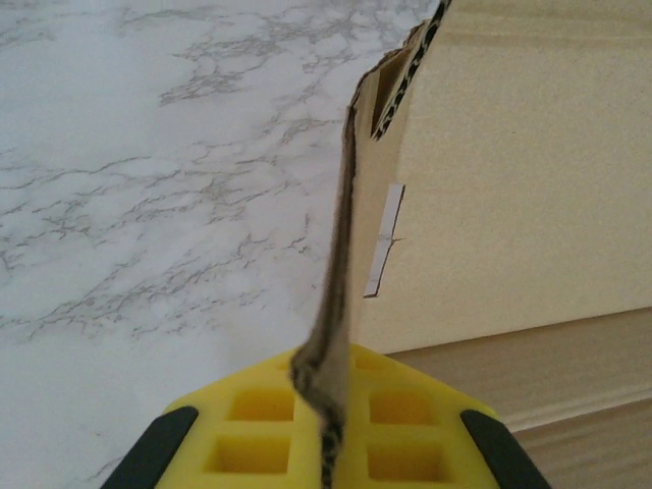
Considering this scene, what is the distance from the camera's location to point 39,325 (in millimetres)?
197

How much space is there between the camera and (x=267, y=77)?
1.038 feet

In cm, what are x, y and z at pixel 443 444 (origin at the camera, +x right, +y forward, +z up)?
(1.7, 5.7, -2.9)

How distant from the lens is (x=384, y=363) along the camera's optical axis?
0.265 feet

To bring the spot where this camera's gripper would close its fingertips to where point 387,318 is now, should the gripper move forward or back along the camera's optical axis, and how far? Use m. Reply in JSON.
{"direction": "forward", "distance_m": 0.072}

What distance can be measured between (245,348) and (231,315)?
2.0 cm

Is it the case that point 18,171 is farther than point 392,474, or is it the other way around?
point 18,171

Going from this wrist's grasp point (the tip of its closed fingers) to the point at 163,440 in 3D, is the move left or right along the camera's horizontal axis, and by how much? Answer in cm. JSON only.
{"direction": "left", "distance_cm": 2.4}

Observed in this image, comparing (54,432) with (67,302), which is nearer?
(54,432)

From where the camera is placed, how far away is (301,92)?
1.029 feet

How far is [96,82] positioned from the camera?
0.934ft

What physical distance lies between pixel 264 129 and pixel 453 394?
0.252 metres

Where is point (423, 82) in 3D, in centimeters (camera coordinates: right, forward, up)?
(2.6, 10.5, 4.3)

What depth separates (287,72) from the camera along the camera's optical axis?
0.323 metres

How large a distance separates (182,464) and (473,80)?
108mm

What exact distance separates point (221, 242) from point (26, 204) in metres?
0.114

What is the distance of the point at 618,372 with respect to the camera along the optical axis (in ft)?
0.686

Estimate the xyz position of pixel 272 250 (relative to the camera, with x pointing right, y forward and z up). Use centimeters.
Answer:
(-3.1, 23.9, -0.4)

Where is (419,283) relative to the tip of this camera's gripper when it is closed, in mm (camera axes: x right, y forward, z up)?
(37, 64, 13)

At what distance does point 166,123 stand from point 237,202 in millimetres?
83

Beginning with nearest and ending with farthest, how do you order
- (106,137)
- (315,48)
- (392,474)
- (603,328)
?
(392,474) → (603,328) → (106,137) → (315,48)

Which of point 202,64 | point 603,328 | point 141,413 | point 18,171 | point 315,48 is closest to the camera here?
point 141,413

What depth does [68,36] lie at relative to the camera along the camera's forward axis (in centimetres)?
30.3

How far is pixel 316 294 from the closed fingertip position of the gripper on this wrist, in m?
0.134

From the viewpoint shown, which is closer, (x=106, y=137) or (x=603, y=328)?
(x=603, y=328)

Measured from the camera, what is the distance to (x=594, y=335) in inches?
8.34

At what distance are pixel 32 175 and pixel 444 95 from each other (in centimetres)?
24.7
